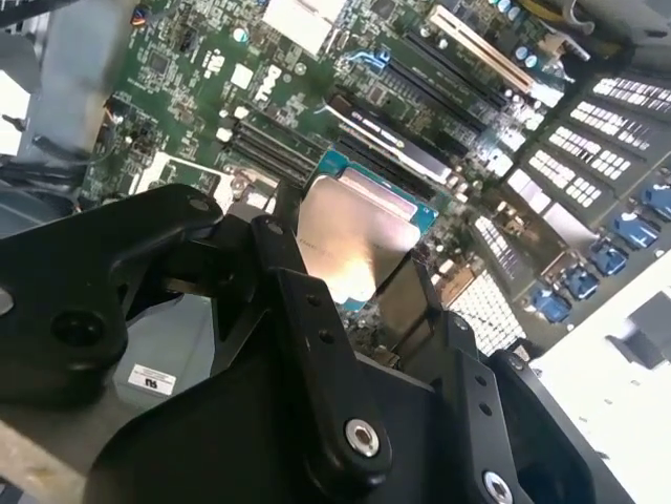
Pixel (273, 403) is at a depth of 7.1cm.
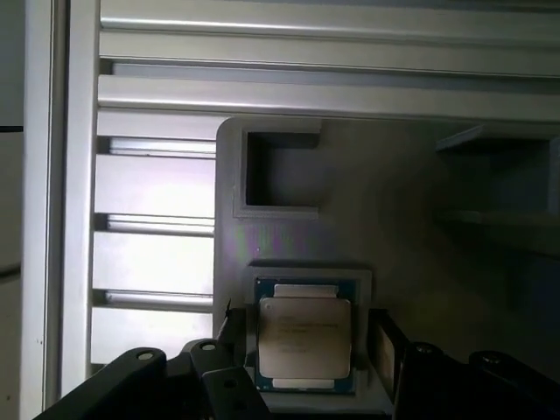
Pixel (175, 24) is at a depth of 17.3cm.
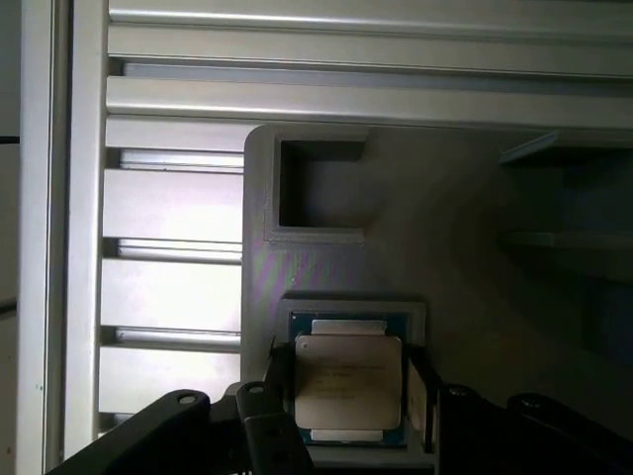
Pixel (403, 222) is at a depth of 16.4cm.
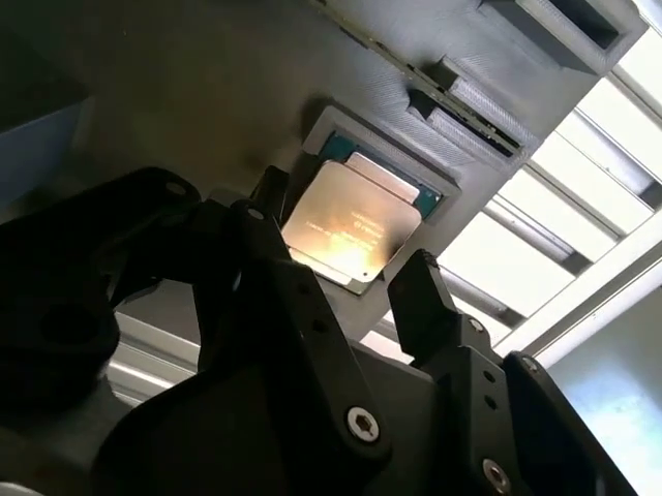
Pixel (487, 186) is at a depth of 15.7cm.
